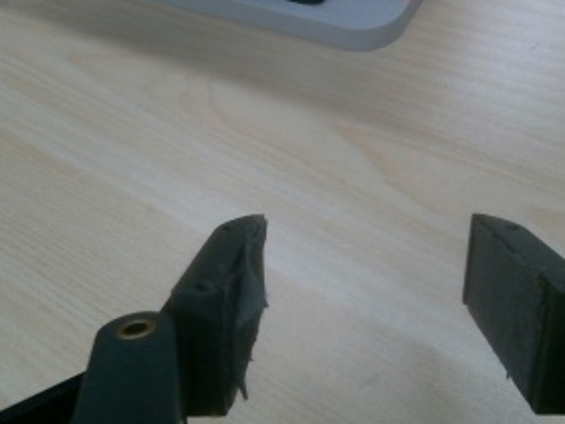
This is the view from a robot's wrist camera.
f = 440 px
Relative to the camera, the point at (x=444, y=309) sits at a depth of 5.5 in.
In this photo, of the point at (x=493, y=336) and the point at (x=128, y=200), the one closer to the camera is the point at (x=493, y=336).
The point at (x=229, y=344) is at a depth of 2.9 in.
